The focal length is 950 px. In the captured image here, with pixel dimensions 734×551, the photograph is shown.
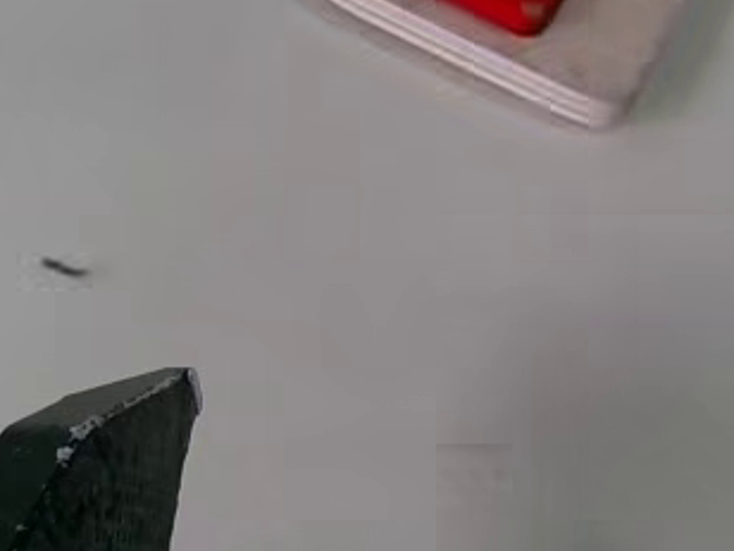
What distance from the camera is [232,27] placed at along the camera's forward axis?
0.518ft

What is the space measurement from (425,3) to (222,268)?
56 millimetres

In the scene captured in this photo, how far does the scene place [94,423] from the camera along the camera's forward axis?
0.076m

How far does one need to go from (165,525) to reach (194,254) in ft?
0.177

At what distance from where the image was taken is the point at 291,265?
13.8 centimetres

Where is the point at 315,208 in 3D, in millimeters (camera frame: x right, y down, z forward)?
(-7, -10, 143)

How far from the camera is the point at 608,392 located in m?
0.133

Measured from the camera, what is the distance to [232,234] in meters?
0.139

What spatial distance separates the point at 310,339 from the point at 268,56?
51 mm

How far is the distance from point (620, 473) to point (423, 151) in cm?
5.9

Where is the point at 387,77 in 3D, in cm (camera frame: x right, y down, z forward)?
(0.4, -3.2, 15.6)

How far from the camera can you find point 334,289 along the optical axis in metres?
0.137

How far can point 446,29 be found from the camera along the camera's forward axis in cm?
15.4

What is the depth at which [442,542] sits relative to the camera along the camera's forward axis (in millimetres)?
119

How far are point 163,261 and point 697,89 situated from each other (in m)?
0.096

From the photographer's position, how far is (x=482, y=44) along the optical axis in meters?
0.153

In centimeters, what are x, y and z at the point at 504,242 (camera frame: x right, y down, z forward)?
(2.1, -0.5, 14.4)
